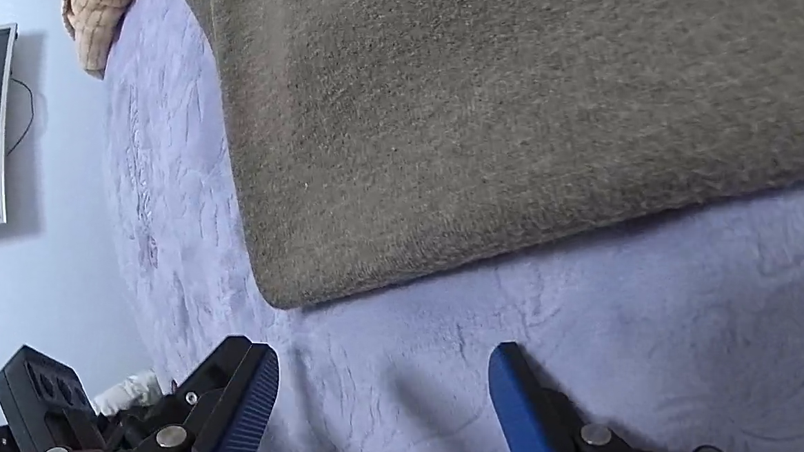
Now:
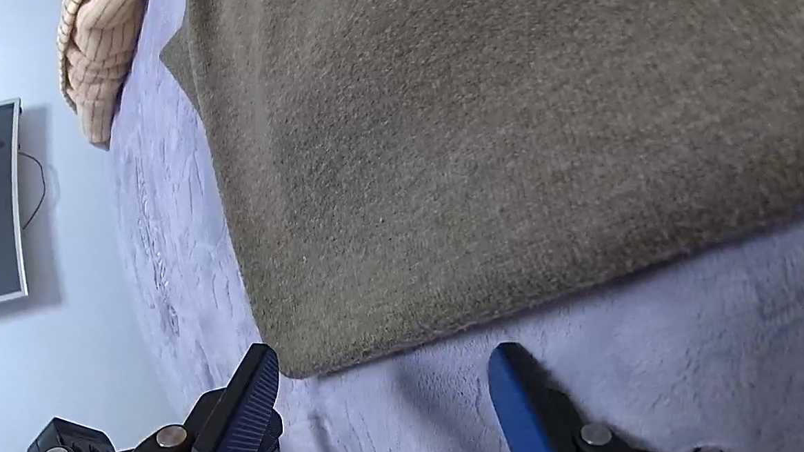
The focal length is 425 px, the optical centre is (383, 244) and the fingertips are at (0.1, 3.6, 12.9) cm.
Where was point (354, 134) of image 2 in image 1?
[377, 62]
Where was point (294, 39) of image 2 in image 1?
out of view
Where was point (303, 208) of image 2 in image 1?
[312, 133]
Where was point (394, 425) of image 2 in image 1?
[377, 362]
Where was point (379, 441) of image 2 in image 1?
[360, 378]
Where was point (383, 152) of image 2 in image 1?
[405, 83]
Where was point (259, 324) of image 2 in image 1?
[250, 250]
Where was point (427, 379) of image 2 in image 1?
[418, 316]
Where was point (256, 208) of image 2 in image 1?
[261, 132]
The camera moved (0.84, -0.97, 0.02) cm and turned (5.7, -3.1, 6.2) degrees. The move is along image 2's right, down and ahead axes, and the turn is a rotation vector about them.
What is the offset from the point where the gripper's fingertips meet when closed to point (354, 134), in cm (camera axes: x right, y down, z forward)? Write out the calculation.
In image 1: (377, 62)
Lens distortion: small
Without the rotation = (377, 62) rotated by (-5.7, 3.1, -6.2) degrees = (383, 111)
Disparity in x = 383 - 354 = 29 px
Pixels from centre = 383 - 383 = 0 px
Depth = (focal length * move right - pixels from centre * move ahead) / disparity = (425 * 0.84 - 0 * 0.02) / 29 = (357 - 0) / 29 = 357 / 29 = 12.3 cm
Right of the camera = (x - centre x) * depth / focal length = (354 - 383) * 12.3 / 425 = -0.8 cm
Down from the camera = (y - centre y) * depth / focal length = (134 - 244) * 12.3 / 425 = -3.2 cm
Offset = (right, down, depth) - fingertips = (-0.8, -3.2, 12.3) - (0.1, 3.6, 12.9) = (-0.9, -6.8, -0.6) cm
Between the fingers? no
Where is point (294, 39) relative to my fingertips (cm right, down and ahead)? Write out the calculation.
In image 1: out of view, so can't triangulate
Depth: about 13.4 cm
Right of the camera: about -3.1 cm
Down from the camera: about -7.2 cm
Offset = (right, down, depth) - fingertips = (-3.1, -7.2, 13.4) - (0.1, 3.6, 12.9) = (-3.2, -10.8, 0.5) cm
Between the fingers? no
